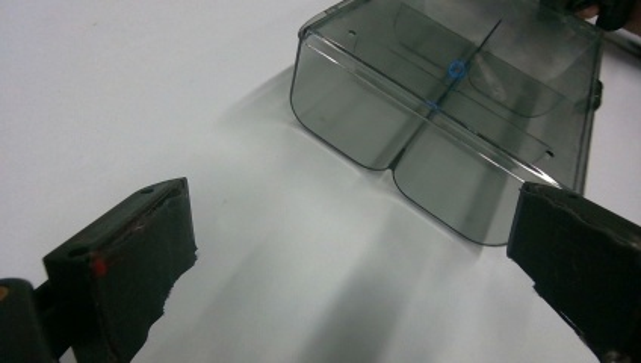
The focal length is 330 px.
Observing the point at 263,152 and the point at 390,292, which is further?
the point at 263,152

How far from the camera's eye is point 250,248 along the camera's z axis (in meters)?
0.127

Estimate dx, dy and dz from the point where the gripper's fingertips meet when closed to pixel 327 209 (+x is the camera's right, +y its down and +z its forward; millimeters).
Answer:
(-7, 5, 32)

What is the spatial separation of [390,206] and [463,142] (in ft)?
0.151

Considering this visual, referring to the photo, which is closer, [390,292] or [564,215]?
[564,215]

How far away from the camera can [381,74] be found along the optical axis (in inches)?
5.08

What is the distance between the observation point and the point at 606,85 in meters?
0.285

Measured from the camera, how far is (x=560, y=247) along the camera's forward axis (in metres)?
0.074

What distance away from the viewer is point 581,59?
0.221 meters

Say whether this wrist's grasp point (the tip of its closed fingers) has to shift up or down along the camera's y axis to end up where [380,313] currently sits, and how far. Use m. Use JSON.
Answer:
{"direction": "down", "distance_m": 0.043}

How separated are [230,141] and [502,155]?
4.51 inches

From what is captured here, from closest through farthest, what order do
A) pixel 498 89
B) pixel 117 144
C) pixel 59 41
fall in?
1. pixel 117 144
2. pixel 59 41
3. pixel 498 89

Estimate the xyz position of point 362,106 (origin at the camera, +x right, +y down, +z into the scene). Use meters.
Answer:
(0.018, -0.032, 0.140)

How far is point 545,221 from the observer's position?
7.8 centimetres

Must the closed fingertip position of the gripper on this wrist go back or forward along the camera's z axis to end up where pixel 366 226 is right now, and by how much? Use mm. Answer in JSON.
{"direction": "forward", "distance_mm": 32}

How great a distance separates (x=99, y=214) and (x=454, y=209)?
0.473 ft

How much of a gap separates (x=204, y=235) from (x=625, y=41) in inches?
17.82

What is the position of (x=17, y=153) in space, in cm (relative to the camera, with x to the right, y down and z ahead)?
(-11.9, -1.1, 12.8)

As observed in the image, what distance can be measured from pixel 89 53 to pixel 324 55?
0.124 meters

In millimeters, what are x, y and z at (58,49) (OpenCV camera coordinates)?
(-131, -66, 163)

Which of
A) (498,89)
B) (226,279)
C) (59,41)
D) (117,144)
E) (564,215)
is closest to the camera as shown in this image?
(564,215)

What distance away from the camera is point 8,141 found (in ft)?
0.425

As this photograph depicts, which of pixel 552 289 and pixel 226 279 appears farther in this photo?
pixel 226 279

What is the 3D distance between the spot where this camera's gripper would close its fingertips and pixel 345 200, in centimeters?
3.7

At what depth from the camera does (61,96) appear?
147 millimetres

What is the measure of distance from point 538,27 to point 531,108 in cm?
5.9

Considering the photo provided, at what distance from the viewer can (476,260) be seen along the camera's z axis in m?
0.148
